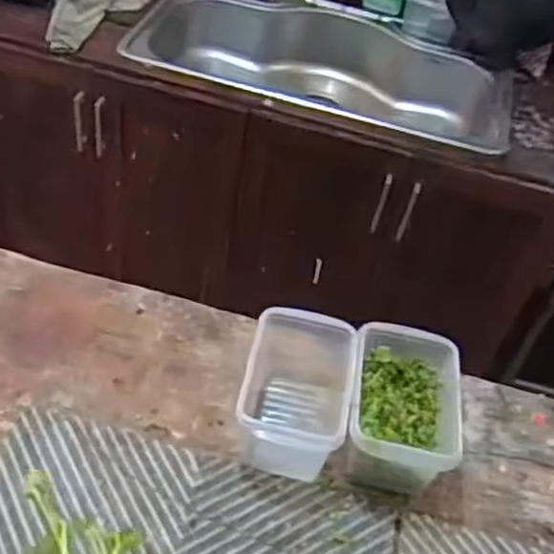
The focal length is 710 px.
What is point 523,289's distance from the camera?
1.477m

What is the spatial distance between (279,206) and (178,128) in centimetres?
27.6

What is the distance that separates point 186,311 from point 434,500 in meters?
0.351

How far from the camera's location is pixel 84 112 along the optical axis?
1.492 metres

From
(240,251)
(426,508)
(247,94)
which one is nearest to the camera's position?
(426,508)

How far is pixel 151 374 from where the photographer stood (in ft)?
2.611

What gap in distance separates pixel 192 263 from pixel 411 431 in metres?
1.022

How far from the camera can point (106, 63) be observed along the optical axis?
1.463 meters

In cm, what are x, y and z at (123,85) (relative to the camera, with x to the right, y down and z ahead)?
(-32.1, -40.0, 145.2)

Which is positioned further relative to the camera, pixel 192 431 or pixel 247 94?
pixel 247 94

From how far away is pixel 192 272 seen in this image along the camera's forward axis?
65.74 inches

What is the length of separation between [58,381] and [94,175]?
35.69 inches

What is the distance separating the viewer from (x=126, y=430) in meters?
0.731

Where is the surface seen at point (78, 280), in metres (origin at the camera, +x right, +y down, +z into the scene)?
(-0.250, 0.004, 0.881)

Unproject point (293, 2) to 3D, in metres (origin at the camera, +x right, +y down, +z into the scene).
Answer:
(0.042, -0.685, 1.745)

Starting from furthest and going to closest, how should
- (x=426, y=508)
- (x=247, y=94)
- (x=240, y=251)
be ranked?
1. (x=240, y=251)
2. (x=247, y=94)
3. (x=426, y=508)

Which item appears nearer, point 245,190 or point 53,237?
point 245,190

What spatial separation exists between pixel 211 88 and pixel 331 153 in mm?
302

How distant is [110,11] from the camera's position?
5.182 feet

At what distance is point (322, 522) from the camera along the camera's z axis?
692mm

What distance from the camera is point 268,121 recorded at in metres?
1.409

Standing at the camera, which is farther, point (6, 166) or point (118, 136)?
point (6, 166)

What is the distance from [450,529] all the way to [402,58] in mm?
1277
